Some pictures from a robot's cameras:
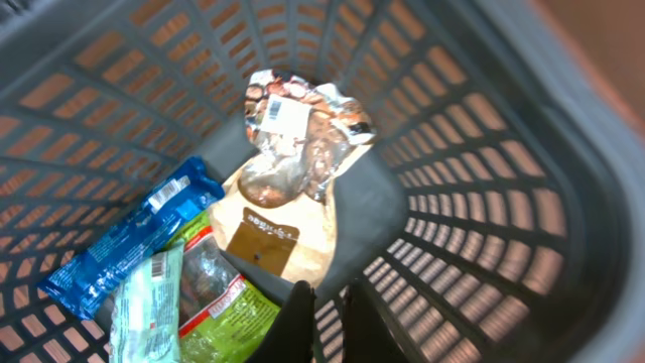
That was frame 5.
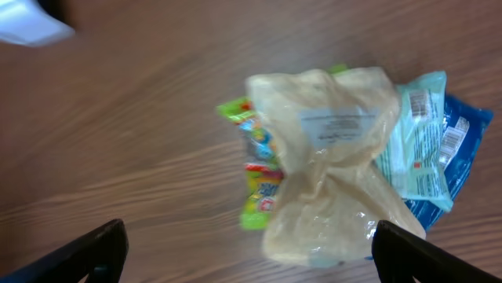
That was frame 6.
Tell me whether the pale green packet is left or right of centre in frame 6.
Right.

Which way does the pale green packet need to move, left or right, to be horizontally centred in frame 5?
Right.

